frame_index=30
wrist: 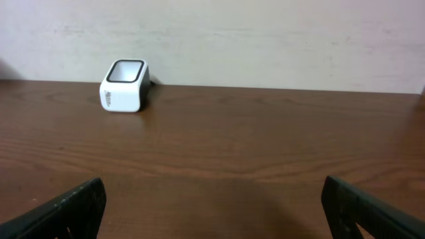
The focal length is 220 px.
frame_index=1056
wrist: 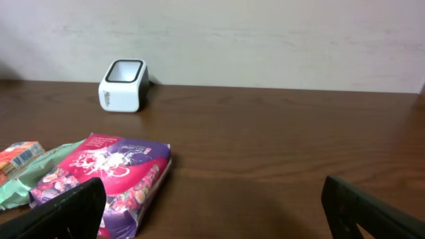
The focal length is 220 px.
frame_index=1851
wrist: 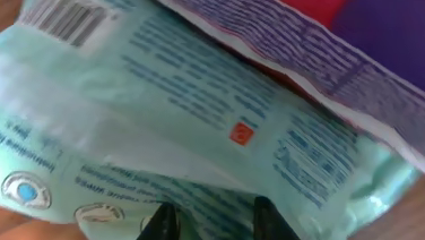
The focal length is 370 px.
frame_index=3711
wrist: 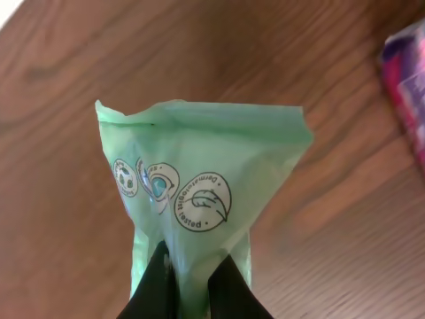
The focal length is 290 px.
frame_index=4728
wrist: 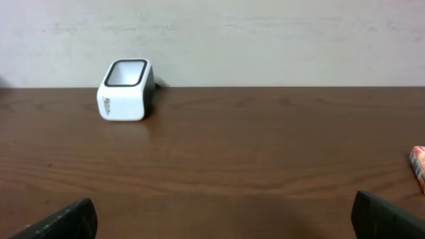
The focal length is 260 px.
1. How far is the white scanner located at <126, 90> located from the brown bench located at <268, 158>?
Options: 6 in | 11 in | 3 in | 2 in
11 in
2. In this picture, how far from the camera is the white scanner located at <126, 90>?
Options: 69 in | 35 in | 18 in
18 in
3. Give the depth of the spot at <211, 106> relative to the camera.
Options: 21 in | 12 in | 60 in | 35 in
21 in
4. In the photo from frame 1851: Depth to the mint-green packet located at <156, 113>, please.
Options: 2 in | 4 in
4 in
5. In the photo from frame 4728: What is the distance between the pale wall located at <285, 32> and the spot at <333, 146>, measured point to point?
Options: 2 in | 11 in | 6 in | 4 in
11 in
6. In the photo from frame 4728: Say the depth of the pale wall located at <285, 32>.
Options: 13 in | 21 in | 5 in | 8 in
21 in
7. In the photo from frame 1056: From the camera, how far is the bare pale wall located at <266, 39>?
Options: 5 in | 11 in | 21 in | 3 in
21 in
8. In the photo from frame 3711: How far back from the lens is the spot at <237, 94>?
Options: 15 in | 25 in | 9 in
9 in
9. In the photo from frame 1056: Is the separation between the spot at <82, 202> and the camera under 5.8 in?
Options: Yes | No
Yes
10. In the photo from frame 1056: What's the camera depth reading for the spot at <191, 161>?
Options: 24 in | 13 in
13 in
